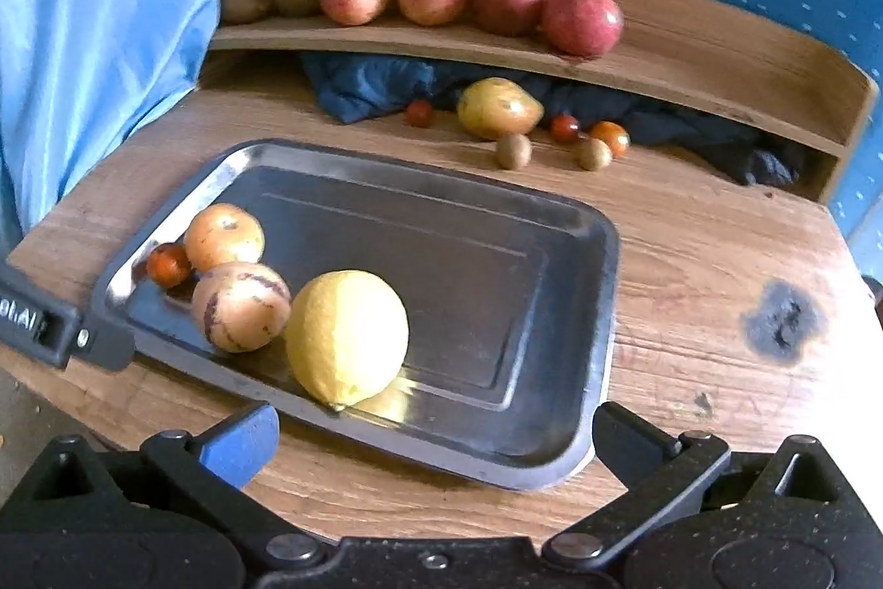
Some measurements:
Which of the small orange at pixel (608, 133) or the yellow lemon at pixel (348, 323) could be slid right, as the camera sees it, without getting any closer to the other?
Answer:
The small orange
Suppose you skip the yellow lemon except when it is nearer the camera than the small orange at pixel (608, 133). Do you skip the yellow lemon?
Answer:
No
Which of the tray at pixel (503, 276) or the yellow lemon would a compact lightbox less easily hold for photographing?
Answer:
The tray
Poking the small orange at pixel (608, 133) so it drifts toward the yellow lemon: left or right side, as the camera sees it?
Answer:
Right
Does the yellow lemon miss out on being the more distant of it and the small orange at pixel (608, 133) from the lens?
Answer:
Yes
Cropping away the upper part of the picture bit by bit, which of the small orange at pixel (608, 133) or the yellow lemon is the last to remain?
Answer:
The yellow lemon
